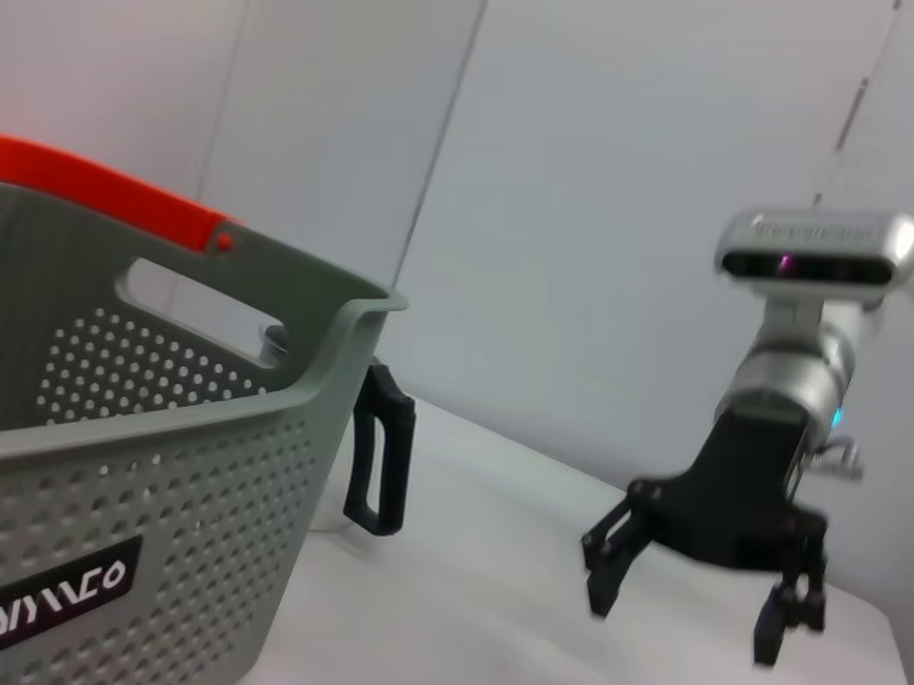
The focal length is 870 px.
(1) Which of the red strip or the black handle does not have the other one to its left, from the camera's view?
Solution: The red strip.
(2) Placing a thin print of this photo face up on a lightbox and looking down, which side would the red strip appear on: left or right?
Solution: Left.
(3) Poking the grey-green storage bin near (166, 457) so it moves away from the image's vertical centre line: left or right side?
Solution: Right.
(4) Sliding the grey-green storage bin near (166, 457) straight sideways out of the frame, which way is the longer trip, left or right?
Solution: Right.
